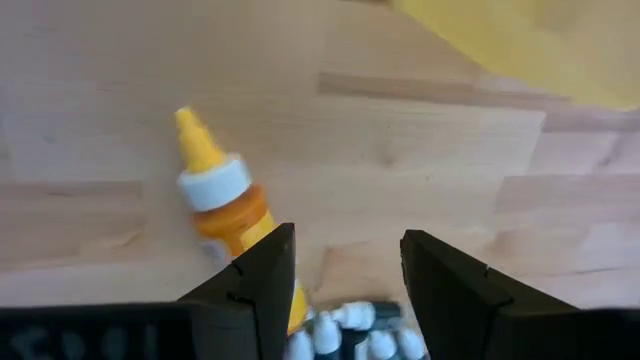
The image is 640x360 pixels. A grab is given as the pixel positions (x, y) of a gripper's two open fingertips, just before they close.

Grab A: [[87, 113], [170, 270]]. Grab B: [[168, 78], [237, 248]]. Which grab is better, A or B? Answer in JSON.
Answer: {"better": "B", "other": "misses"}

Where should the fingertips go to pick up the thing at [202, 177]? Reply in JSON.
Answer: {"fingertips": [[161, 197], [261, 145]]}

